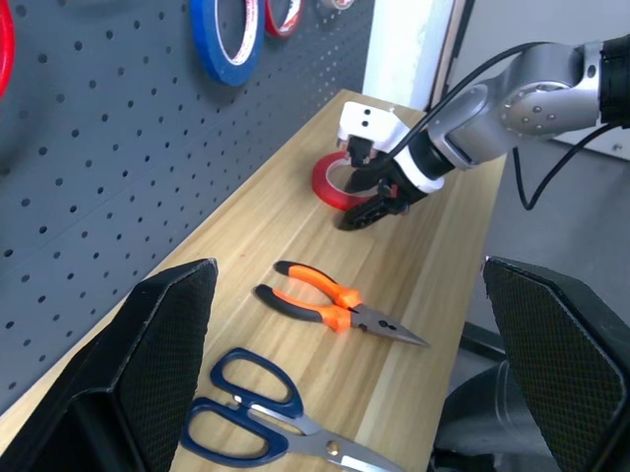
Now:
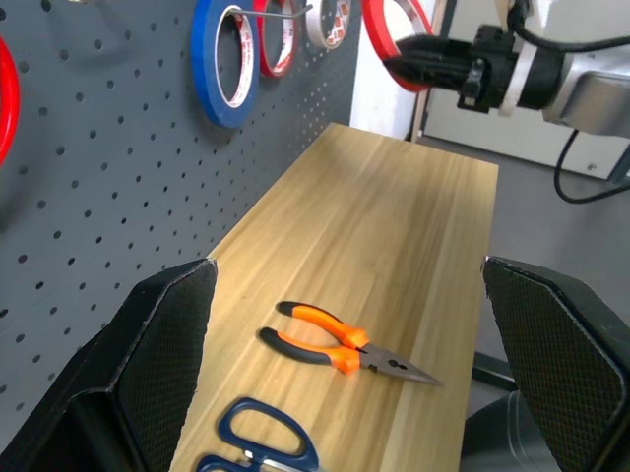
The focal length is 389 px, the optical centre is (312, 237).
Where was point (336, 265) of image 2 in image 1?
[335, 230]
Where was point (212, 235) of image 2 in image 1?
[215, 195]
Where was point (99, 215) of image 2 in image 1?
[100, 167]
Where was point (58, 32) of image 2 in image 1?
out of view
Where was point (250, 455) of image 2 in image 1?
[239, 400]
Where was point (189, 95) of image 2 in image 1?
[191, 51]
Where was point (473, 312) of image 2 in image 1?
[468, 280]
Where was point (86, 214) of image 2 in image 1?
[87, 164]
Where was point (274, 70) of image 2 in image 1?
[280, 29]
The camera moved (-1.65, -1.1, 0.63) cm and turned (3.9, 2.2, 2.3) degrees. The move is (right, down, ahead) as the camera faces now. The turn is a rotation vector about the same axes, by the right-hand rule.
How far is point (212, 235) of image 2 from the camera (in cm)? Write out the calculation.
In image 1: (215, 195)
Lens distortion: small
Without the rotation = (215, 195) rotated by (-3.9, -2.2, -2.3) degrees = (198, 226)
Disparity in x = 198 − 212 = -14 px
Pixels from centre = 198 − 312 = -114 px
Depth = (focal length × move right − pixels from centre × move ahead) / disparity = (389 × (-1.65) − (-114) × 0.63) / (-14) = (-641.85 − (-71.82)) / (-14) = -570.03 / (-14) = 40.7 cm
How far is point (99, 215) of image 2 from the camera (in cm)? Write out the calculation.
In image 1: (100, 167)
Lens distortion: small
Without the rotation = (100, 167) rotated by (-3.9, -2.2, -2.3) degrees = (80, 202)
Disparity in x = 80 − 99 = -19 px
Pixels from centre = 80 − 312 = -232 px
Depth = (focal length × move right − pixels from centre × move ahead) / disparity = (389 × (-1.65) − (-232) × 0.63) / (-19) = (-641.85 − (-146.16)) / (-19) = -495.69 / (-19) = 26.1 cm
